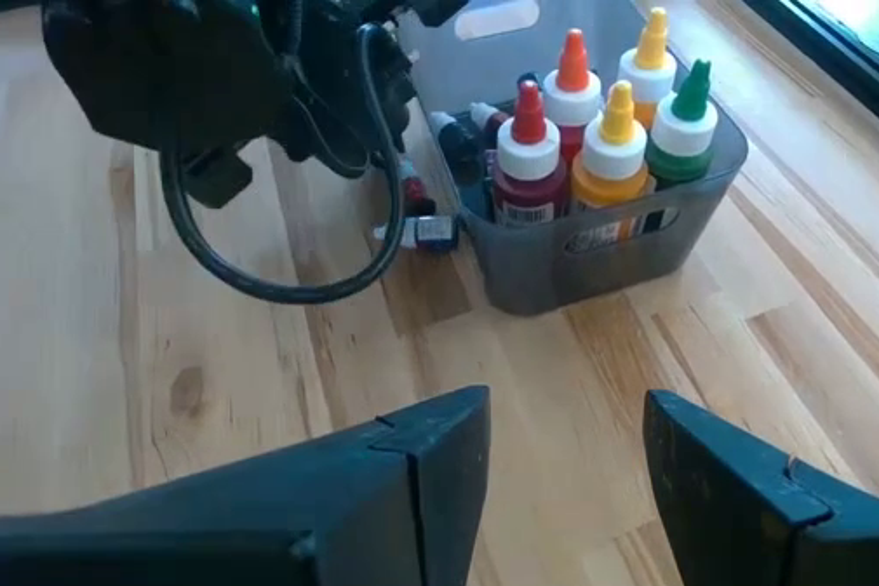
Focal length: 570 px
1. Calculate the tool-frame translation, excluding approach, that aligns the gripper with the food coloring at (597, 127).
You'd move 2.1 cm to the right and 4.6 cm up.
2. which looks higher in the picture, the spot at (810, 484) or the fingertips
In the picture, the fingertips appear higher than the spot at (810, 484).
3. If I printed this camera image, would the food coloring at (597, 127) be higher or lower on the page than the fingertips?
The food coloring at (597, 127) is higher in the camera image.
